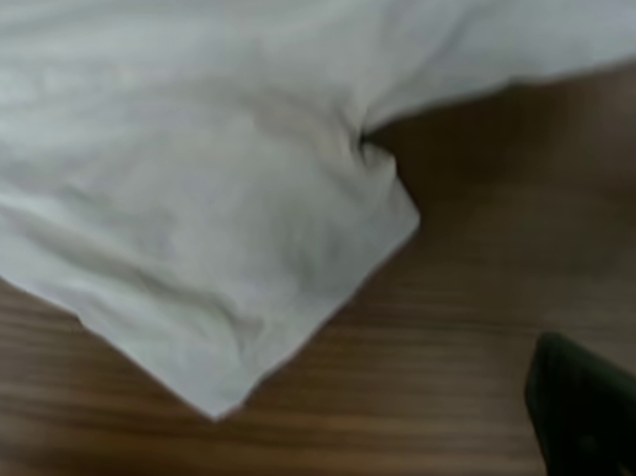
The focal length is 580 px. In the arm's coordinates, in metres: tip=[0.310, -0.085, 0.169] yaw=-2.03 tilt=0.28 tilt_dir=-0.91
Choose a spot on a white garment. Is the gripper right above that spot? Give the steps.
White garment: at (59, 45)
Spot straight below the gripper: (204, 152)
Gap right in the image ≈ -0.063 m
Gap up in the image ≈ 0.049 m
Image right, in the arm's axes = (cos(yaw), sin(yaw)) = (cos(-2.03), sin(-2.03)) = (-0.443, -0.896)
Image up, in the arm's axes = (-sin(yaw), cos(yaw)) = (0.896, -0.443)
Move = gap right × image right + gap up × image up = -0.063 × (-0.443, -0.896) + 0.049 × (0.896, -0.443) = (0.072, 0.035) m
Target = tip + move = (0.310, -0.085) + (0.072, 0.035) = (0.382, -0.050) m
Distance to move = √(0.072² + 0.035²) = 0.080 m
Lined up (within 0.02 m)? 0.080 ≥ 0.02, so no
